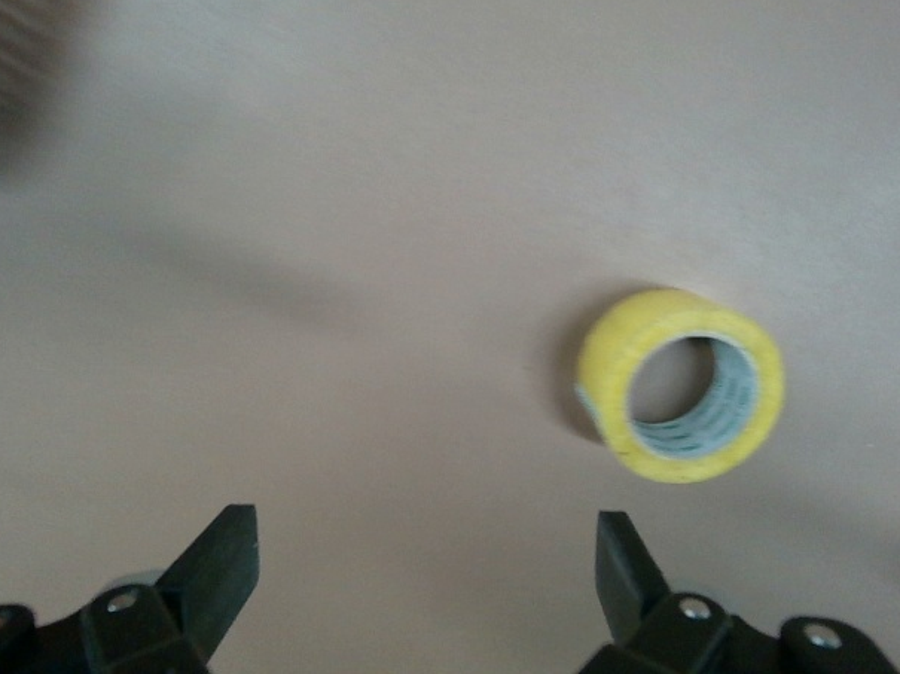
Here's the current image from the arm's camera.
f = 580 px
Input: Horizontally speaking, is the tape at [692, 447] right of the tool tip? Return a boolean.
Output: True
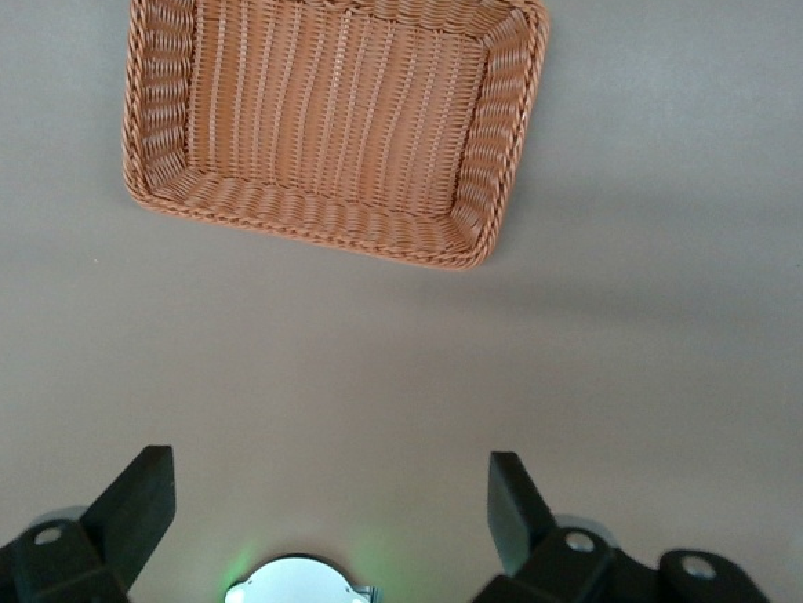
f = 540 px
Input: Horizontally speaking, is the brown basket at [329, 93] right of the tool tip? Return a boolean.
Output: False
